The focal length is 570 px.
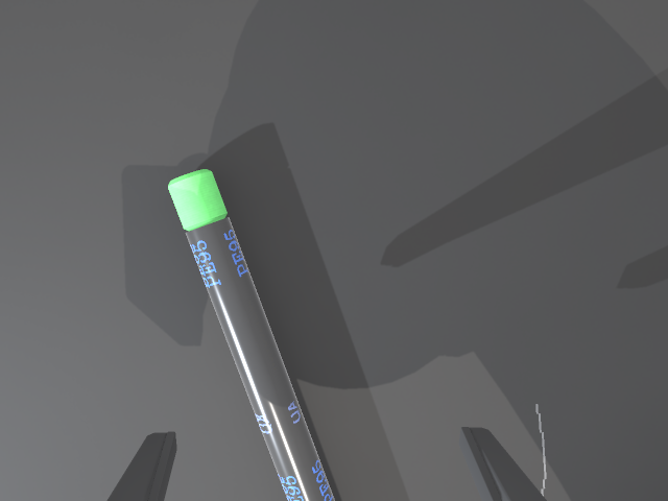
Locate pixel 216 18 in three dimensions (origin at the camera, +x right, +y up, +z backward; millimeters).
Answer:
(-29, 57, -139)

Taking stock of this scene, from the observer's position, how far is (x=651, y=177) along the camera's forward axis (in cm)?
14.5

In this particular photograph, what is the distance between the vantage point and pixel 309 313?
148 mm

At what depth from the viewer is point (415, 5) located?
0.457 feet

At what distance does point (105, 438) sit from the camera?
0.151 meters

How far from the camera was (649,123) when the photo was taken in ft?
0.470

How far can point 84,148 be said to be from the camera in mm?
142

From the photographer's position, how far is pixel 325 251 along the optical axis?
146 millimetres

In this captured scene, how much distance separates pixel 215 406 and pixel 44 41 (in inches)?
4.02

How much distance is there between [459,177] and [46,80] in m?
0.106

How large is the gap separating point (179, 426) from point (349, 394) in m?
0.046

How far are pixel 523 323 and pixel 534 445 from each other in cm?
3.3

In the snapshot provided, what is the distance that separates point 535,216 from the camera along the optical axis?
0.146 metres

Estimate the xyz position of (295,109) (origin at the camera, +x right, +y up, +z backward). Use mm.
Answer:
(-9, 35, -142)
